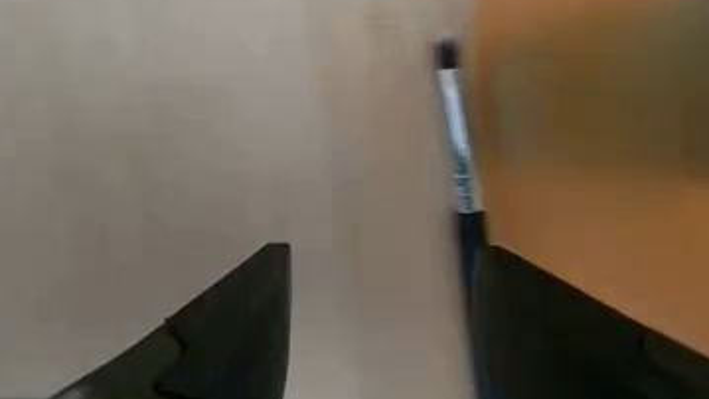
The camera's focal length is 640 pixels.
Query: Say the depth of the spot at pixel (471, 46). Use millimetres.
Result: 139 millimetres
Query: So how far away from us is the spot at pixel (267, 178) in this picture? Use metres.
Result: 0.127 metres
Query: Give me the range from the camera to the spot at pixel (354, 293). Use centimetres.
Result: 13.6 centimetres
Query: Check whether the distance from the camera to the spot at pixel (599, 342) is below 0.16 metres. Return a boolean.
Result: true
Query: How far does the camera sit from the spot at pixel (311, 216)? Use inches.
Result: 5.2 inches
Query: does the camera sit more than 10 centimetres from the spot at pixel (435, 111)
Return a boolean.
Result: true
